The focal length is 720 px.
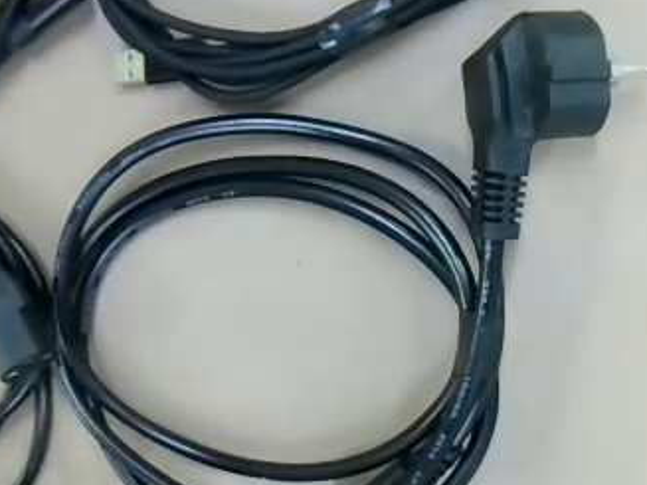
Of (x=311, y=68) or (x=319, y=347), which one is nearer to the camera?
(x=311, y=68)

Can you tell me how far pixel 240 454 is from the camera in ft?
0.85

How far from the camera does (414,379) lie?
24.1 cm

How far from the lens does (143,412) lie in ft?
0.87

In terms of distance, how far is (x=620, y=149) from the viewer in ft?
0.71

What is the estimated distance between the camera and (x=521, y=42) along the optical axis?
0.19 m

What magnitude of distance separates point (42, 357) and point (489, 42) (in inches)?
6.99

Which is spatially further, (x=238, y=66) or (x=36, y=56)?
(x=36, y=56)

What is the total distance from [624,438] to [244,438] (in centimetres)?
13.8

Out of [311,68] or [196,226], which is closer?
[311,68]

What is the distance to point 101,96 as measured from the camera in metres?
0.25

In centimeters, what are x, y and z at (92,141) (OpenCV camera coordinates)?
(-8.5, -3.8, 25.4)

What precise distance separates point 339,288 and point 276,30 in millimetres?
89

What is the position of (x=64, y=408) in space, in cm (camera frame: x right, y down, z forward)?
(-10.5, 6.6, 27.3)

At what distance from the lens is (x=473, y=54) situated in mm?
200

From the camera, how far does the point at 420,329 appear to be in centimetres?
23.8

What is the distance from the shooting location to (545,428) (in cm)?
23.3

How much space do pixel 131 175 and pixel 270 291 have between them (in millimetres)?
66

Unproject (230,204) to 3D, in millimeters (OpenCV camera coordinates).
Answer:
(-32, -13, 246)

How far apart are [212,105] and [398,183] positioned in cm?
6.9

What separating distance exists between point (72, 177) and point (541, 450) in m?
0.20
